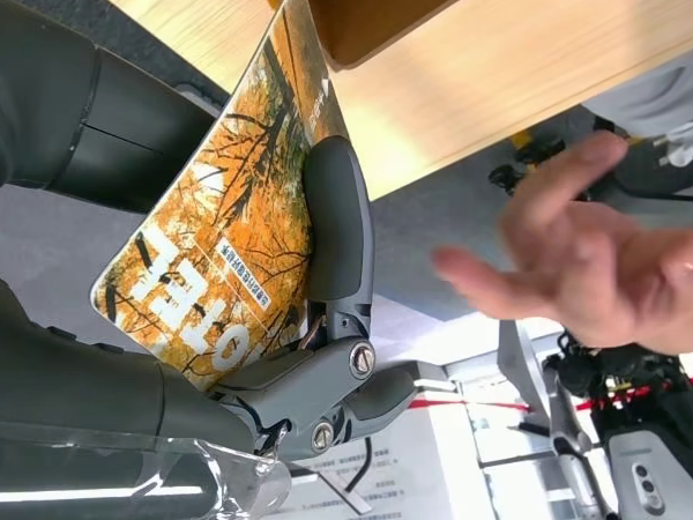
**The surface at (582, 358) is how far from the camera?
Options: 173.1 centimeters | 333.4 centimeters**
173.1 centimeters

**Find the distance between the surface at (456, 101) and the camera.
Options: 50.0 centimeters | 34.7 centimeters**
50.0 centimeters

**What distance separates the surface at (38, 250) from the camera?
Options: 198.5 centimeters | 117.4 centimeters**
198.5 centimeters

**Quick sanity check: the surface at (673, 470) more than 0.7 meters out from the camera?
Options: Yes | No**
Yes

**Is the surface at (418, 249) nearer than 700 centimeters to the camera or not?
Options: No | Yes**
Yes

